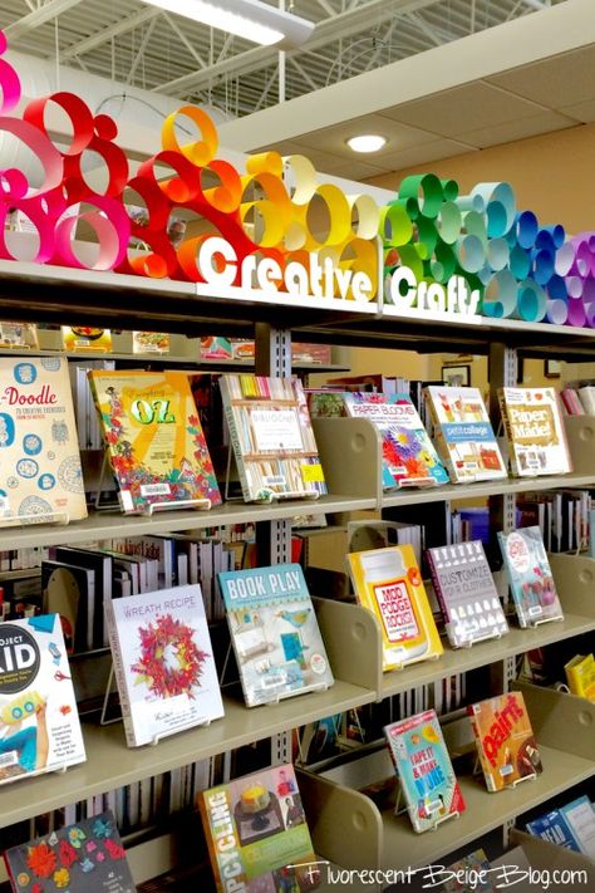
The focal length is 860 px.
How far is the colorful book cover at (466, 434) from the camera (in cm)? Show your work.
Opposite edges: (446, 385), (479, 482)
True span ≈ 33.2 cm
Span in the image = √((479 − 446)² + (482 − 385)²) = 102 px
Distance from the camera = focal length × true span ÷ span in the image = 860 × 33.2 ÷ 102 = 279.9 cm
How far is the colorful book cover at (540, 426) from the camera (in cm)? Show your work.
Opposite edges: (527, 387), (543, 476)
True span ≈ 31.4 cm
Span in the image = √((543 − 527)² + (476 − 387)²) = 90 px
Distance from the camera = focal length × true span ÷ span in the image = 860 × 31.4 ÷ 90 = 300.0 cm
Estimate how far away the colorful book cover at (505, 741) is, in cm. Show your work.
Opposite edges: (491, 698), (517, 784)
True span ≈ 29.7 cm
Span in the image = √((517 − 491)² + (784 − 698)²) = 90 px
Distance from the camera = focal length × true span ÷ span in the image = 860 × 29.7 ÷ 90 = 283.8 cm
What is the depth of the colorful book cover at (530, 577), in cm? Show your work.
Opposite edges: (518, 528), (542, 624)
True span ≈ 34.2 cm
Span in the image = √((542 − 518)² + (624 − 528)²) = 99 px
Distance from the camera = focal length × true span ÷ span in the image = 860 × 34.2 ÷ 99 = 297.1 cm
